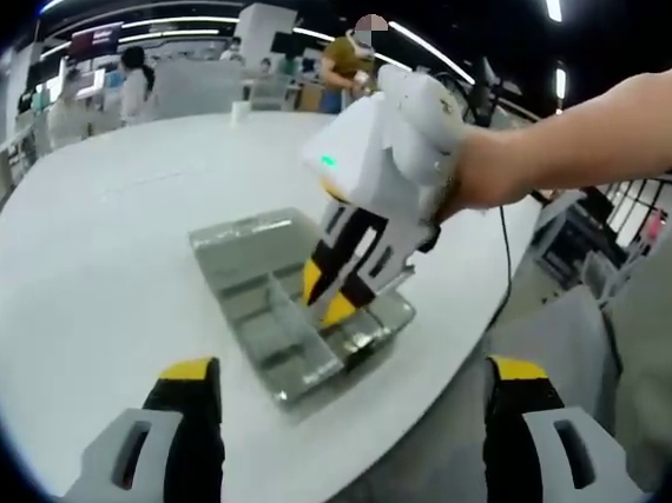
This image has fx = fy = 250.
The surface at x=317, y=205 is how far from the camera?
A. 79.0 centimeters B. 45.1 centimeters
B. 45.1 centimeters
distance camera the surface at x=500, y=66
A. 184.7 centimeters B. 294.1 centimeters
B. 294.1 centimeters
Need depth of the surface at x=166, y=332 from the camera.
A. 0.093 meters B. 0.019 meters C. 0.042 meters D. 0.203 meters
D. 0.203 meters
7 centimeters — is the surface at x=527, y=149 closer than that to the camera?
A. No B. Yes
A. No
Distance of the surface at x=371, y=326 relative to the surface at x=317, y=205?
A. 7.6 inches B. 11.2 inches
B. 11.2 inches
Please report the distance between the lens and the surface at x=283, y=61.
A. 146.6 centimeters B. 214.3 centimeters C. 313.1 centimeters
C. 313.1 centimeters
